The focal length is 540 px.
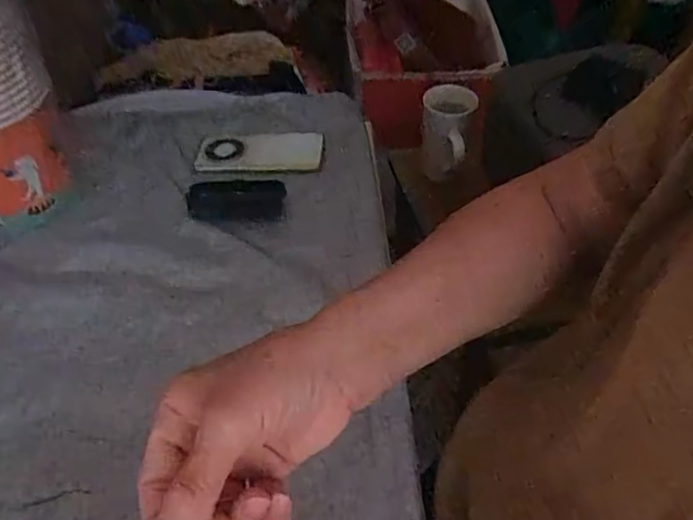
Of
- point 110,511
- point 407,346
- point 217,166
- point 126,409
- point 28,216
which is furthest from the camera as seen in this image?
point 217,166

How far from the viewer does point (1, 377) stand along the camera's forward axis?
0.47 m

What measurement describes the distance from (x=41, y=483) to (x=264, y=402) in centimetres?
27.5

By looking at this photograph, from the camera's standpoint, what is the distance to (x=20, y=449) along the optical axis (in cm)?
43.4

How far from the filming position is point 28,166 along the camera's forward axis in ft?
1.85

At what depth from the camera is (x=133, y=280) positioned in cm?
54.7

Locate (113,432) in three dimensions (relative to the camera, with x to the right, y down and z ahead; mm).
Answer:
(-189, 140, 442)

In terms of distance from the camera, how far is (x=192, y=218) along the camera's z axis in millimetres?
597

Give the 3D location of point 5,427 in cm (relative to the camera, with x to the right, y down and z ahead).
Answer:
(-27.9, 13.7, 44.5)

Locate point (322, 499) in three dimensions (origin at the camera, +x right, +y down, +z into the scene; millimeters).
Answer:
(-18, 178, 405)

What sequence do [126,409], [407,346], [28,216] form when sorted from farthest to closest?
[28,216] → [126,409] → [407,346]

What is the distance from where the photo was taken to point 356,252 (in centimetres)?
58.7

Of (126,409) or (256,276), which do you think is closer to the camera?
(126,409)

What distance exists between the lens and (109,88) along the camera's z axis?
3.461 ft

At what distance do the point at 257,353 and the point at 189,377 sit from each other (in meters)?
0.04

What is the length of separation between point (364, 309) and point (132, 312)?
31.4 centimetres

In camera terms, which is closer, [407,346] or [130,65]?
[407,346]

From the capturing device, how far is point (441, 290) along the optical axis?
326mm

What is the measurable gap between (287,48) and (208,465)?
2.814 feet

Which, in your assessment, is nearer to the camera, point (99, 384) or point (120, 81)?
point (99, 384)

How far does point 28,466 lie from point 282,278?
264 mm

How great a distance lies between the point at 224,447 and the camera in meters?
0.24

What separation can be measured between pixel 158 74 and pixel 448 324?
857 millimetres
